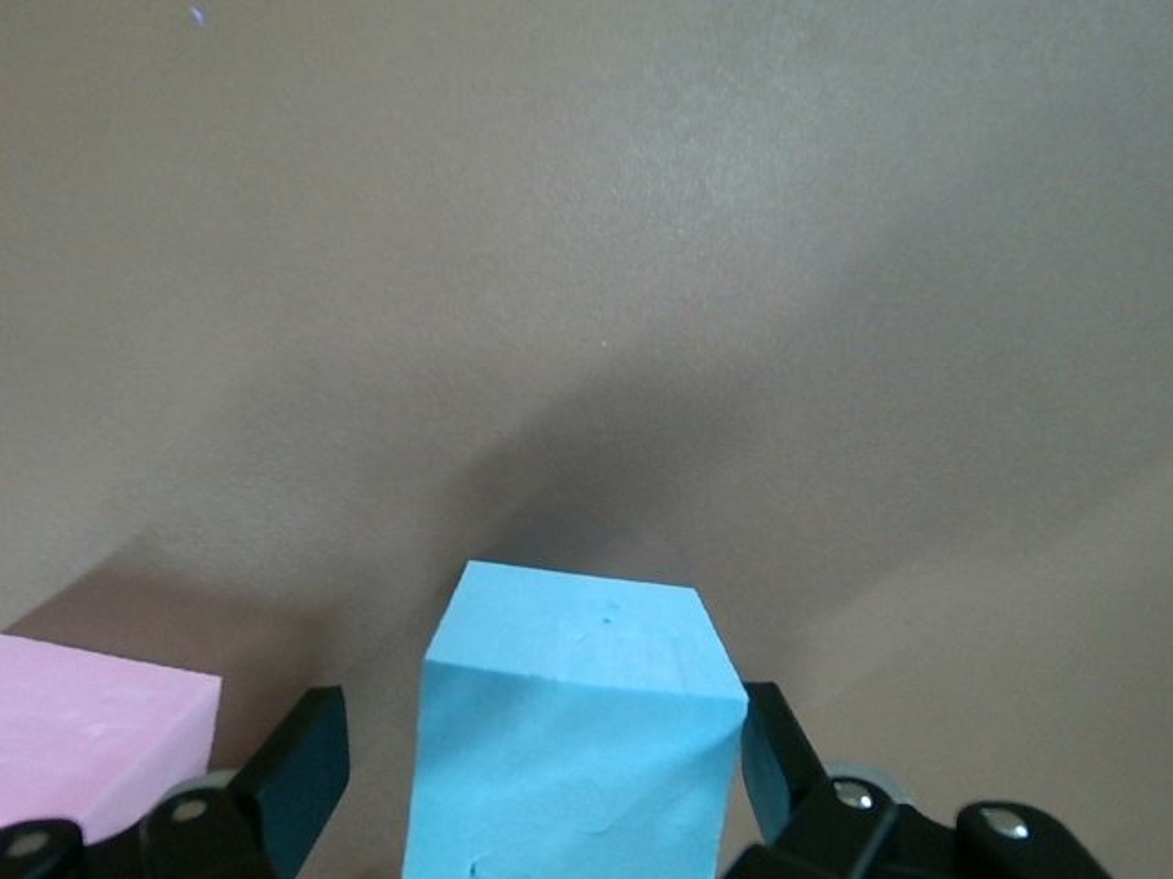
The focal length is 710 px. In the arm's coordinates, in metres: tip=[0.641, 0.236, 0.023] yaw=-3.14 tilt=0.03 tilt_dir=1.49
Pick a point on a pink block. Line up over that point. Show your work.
Pink block: at (103, 733)
Going straight down, the gripper lands at: (544, 700)
Error right in the image ≈ -0.099 m
Error up in the image ≈ -0.005 m
Image right, in the arm's axes = (cos(yaw), sin(yaw)) = (cos(-3.14), sin(-3.14)) = (-1.000, -0.002)
Image up, in the arm's axes = (-sin(yaw), cos(yaw)) = (0.002, -1.000)
Move = error right · image right + error up · image up = -0.099 · (-1.000, -0.002) + (-0.005) · (0.002, -1.000) = (0.099, 0.005) m
Target = tip + move = (0.641, 0.236) + (0.099, 0.005) = (0.740, 0.241) m
Length of the move = √(0.099² + 0.005²) = 0.099 m
Lined up to begin with (within 0.02 m)? 0.099 ≥ 0.02, so no
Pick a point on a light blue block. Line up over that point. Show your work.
Light blue block: at (583, 700)
Going straight down, the gripper lands at: (544, 700)
Error right in the image ≈ 0.010 m
Error up in the image ≈ 0.016 m
Image right, in the arm's axes = (cos(yaw), sin(yaw)) = (cos(-3.14), sin(-3.14)) = (-1.000, -0.002)
Image up, in the arm's axes = (-sin(yaw), cos(yaw)) = (0.002, -1.000)
Move = error right · image right + error up · image up = 0.010 · (-1.000, -0.002) + 0.016 · (0.002, -1.000) = (-0.010, -0.016) m
Target = tip + move = (0.641, 0.236) + (-0.010, -0.016) = (0.631, 0.220) m
Length of the move = √((-0.010)² + (-0.016)²) = 0.019 m
Lined up to begin with (within 0.02 m)? 0.019 < 0.02, so yes
